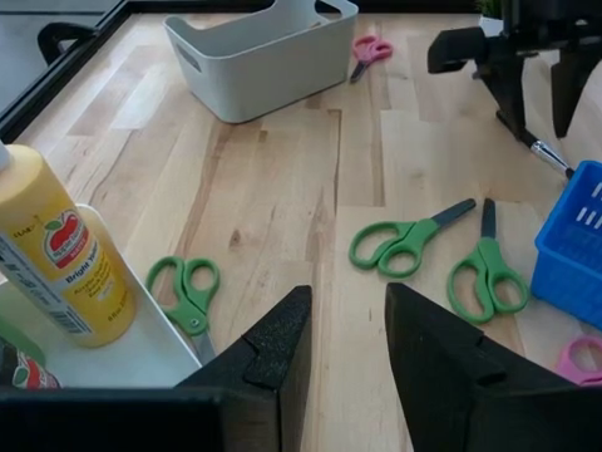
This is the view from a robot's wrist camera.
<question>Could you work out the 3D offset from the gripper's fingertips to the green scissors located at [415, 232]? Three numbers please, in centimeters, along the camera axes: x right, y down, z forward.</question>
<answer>(7.5, -1.6, 22.3)</answer>
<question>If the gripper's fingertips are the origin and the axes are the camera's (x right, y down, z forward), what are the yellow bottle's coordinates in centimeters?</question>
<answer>(-14.9, -3.3, 7.0)</answer>
